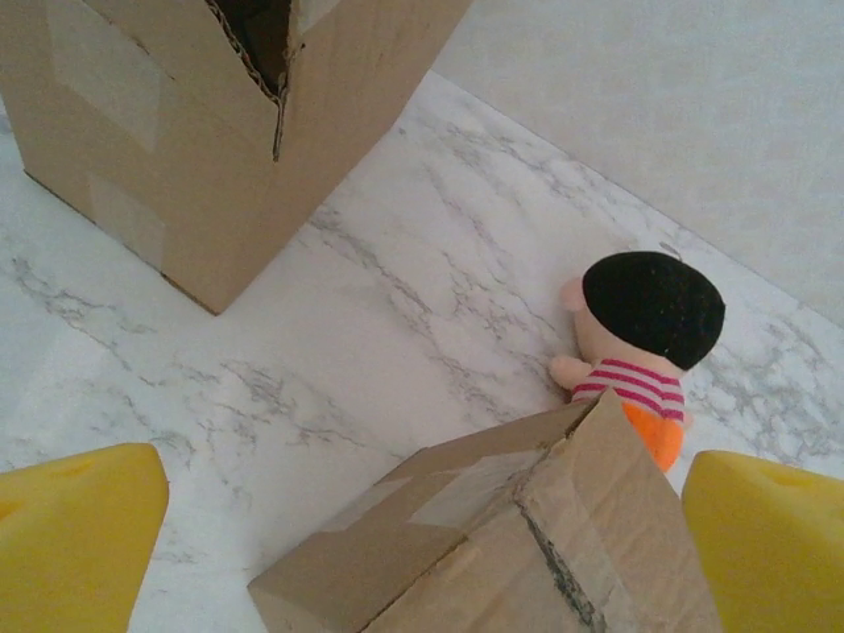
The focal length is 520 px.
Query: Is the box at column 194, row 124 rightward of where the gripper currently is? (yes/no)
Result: No.
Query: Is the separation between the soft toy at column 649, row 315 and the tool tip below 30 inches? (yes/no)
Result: Yes.
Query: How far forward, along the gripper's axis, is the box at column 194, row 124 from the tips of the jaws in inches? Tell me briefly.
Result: Around 4.8 inches forward.
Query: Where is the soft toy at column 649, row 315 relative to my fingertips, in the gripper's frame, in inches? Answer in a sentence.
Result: The hand-frame displacement from the fingertips to the soft toy at column 649, row 315 is 6.2 inches right, 4.3 inches down and 9.9 inches forward.
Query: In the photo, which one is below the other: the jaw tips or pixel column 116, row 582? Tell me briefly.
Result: In the photo, pixel column 116, row 582 is below the jaw tips.
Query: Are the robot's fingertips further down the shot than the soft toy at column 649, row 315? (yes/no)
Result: Yes.
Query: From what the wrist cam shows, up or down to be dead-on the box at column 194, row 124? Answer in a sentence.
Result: It has to go up to point at the box at column 194, row 124.
